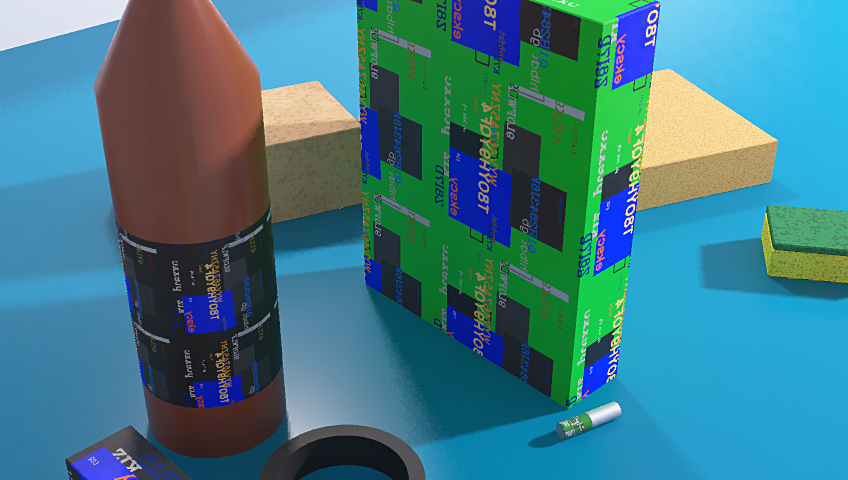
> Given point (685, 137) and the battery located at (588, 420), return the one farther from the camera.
Looks like point (685, 137).
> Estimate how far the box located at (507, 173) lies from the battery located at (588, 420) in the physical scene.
16.4 centimeters or so.
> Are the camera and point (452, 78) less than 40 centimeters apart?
No.
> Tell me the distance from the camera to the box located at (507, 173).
Roughly 68.7 centimeters.
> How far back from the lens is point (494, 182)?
Roughly 69.9 centimeters from the viewpoint.
